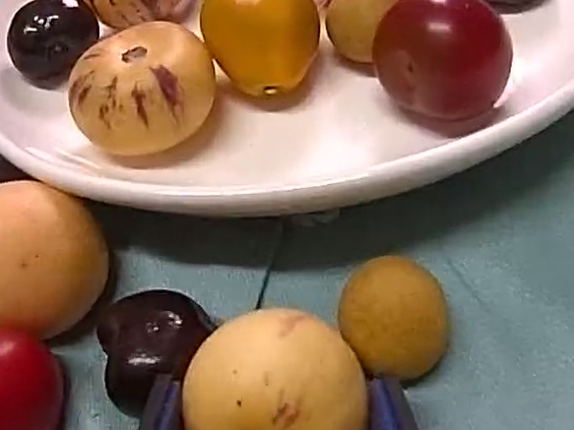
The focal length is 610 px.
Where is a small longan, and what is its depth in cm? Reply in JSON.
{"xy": [393, 318], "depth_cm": 12.7}
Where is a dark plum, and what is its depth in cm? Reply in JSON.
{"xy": [152, 340], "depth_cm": 13.2}
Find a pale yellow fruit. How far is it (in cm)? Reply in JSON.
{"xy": [275, 401], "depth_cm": 10.6}
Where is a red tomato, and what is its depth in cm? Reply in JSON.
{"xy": [1, 392], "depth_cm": 12.7}
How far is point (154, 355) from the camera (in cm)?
13.0
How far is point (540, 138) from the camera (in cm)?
17.4
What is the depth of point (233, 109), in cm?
19.4
